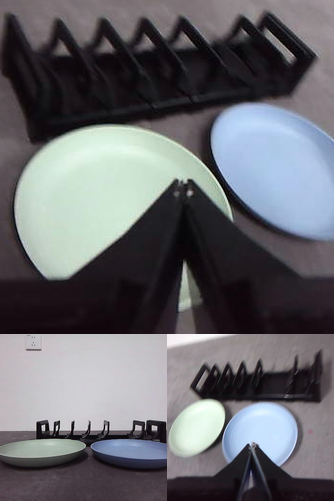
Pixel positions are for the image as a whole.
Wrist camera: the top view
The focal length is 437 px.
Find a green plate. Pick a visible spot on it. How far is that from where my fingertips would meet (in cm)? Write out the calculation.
Where the fingertips would meet: at (182, 194), depth ~ 13.3 cm
Green plate: at (116, 203), depth ~ 42.7 cm
Ahead = object depth - fingertip depth = 42.7 - 13.3 = 29.4 cm
Right of the fingertips ~ -6.5 cm
Down from the fingertips ~ 6.8 cm
Straight-line distance = sqrt(ahead**2 + right**2 + down**2) = sqrt(29.4**2 + (-6.5)**2 + 6.8**2) = 30.9 cm
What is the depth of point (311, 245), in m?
0.468
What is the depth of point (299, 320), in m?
0.052
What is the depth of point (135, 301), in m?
0.067
